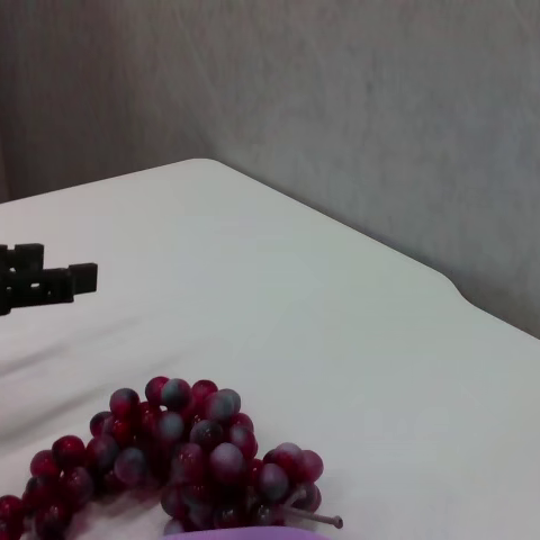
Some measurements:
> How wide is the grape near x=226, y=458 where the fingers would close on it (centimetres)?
1.9 centimeters
